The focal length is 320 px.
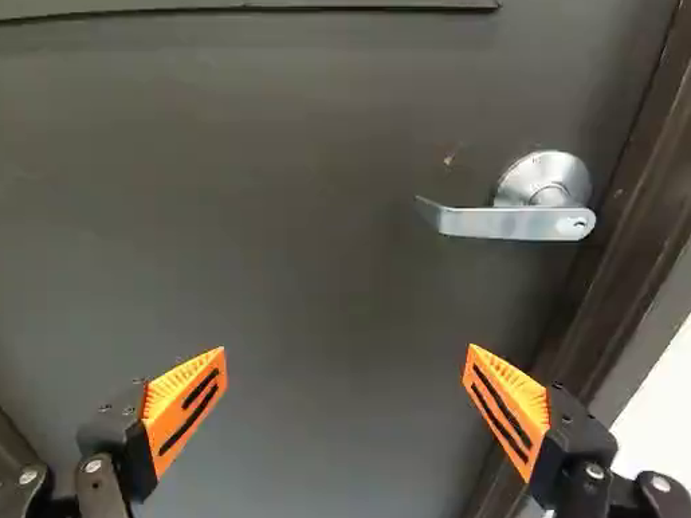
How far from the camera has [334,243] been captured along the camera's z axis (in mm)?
358

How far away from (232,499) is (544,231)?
748 millimetres

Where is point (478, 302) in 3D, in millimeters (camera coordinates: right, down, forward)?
(157, 52, 379)

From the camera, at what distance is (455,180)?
12.71 inches

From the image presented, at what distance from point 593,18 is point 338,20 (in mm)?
201

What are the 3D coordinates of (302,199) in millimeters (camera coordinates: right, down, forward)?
(-45, -62, 340)

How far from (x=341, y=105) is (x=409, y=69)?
0.213 ft

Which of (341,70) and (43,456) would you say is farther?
(43,456)

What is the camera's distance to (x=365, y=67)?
289 millimetres

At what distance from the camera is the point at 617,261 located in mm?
307

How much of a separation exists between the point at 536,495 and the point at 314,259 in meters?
0.29

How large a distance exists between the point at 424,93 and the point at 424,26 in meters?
0.05

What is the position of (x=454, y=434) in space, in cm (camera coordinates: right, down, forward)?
(17.0, 27.4, 48.2)

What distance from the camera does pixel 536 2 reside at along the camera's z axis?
0.859 feet

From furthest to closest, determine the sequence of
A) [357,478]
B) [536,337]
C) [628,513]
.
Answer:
[357,478] > [536,337] > [628,513]

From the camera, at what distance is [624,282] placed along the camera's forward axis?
11.85 inches

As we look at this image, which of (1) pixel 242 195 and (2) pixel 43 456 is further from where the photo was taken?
(2) pixel 43 456

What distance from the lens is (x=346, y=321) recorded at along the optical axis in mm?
402

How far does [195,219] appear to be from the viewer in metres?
0.36

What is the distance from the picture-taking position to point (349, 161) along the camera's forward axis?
322mm

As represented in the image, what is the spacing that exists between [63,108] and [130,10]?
0.405ft

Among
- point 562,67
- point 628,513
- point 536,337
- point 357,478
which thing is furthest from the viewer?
point 357,478

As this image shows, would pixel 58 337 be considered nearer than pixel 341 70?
No
